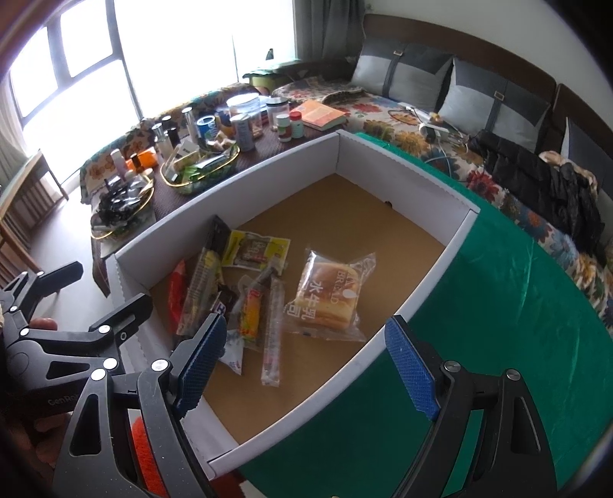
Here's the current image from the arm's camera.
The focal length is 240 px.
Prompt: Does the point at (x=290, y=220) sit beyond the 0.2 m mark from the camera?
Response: Yes.

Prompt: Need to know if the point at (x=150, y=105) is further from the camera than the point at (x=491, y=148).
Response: Yes.

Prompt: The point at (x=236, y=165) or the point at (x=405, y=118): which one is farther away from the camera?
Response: point at (x=405, y=118)

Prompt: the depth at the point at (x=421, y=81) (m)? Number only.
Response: 0.884

